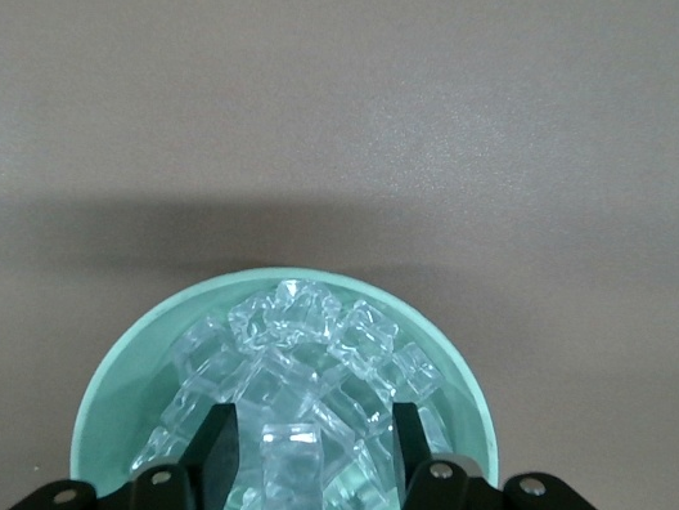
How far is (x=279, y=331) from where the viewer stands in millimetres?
183

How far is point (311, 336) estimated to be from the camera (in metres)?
0.18

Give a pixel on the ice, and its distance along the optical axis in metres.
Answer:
(305,361), 0.184 metres

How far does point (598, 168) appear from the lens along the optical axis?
0.20 meters

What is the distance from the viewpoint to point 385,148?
7.76 inches

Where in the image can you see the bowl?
(112,412)

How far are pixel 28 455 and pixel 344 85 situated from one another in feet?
0.67

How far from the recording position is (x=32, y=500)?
10.6 cm

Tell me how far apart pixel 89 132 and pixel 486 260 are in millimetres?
168

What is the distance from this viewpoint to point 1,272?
0.21 meters

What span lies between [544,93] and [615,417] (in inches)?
5.48

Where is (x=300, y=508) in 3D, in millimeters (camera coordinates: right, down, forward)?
(-15, 95, 187)

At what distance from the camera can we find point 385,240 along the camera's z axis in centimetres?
20.2

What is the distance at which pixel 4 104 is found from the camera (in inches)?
7.76

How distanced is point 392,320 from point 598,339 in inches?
3.73

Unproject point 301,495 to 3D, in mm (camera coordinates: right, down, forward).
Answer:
(-14, 89, 186)
